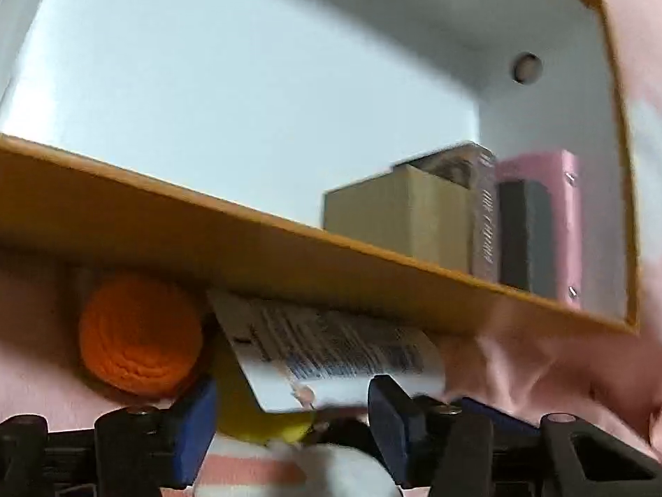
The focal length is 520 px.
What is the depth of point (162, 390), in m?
0.16
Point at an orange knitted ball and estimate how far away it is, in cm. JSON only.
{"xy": [140, 332], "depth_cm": 15.9}
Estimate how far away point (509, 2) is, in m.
0.28
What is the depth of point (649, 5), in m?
0.27
